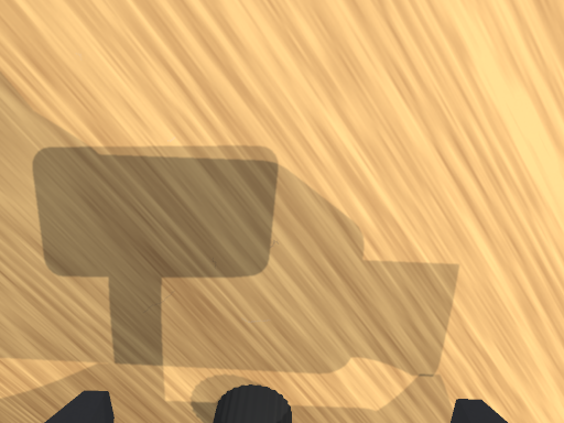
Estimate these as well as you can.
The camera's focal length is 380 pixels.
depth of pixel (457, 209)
~4.1 inches

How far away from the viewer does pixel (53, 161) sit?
~4.1 inches

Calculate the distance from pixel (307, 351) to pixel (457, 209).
~2.6 inches

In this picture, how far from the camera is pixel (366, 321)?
~4.7 inches

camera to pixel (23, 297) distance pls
~4.8 inches

